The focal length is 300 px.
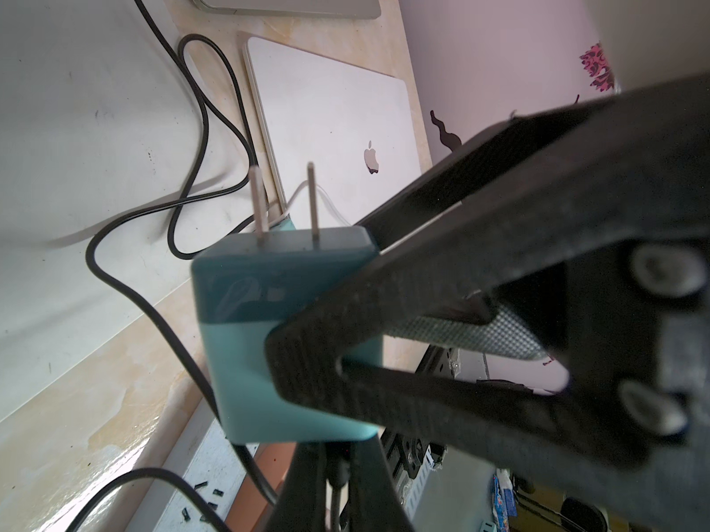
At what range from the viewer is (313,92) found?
11.47 inches

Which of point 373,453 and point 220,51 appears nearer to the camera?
point 373,453

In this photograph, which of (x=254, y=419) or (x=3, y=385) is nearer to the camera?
(x=254, y=419)

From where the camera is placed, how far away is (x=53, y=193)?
12.9 cm

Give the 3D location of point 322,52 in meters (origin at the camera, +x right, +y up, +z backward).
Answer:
(-0.037, 0.221, -0.321)

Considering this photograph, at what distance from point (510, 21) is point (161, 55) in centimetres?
57.2

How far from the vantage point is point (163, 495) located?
16.1cm

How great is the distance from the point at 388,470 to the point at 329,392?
2.5 centimetres

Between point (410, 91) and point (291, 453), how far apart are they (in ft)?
1.707

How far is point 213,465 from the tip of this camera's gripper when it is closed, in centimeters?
13.0

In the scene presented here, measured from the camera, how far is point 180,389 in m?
0.187

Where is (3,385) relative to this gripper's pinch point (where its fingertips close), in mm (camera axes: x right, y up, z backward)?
(-141, 0, -20)

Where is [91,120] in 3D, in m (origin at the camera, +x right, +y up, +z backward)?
(-0.138, 0.071, -0.143)

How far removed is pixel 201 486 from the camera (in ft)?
0.559

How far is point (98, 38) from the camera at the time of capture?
146 millimetres

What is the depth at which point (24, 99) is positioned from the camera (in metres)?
0.122

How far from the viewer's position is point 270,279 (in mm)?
60

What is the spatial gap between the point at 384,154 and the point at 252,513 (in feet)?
1.240

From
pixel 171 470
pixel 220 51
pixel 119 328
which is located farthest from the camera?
pixel 220 51

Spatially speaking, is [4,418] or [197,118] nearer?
[4,418]

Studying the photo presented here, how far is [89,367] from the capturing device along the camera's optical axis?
15.0 centimetres

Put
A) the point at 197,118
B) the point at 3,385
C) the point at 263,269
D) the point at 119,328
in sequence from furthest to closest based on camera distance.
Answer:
1. the point at 197,118
2. the point at 119,328
3. the point at 3,385
4. the point at 263,269

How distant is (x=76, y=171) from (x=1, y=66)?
46mm

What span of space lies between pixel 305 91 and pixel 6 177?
0.230 meters

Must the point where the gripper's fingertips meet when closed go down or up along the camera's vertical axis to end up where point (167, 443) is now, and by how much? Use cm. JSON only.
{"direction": "down", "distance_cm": 5.6}

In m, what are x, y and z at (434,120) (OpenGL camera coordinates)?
(0.163, 0.285, -0.628)

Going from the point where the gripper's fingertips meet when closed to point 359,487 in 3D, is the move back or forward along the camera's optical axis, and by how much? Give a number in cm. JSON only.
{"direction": "back", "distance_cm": 3.2}
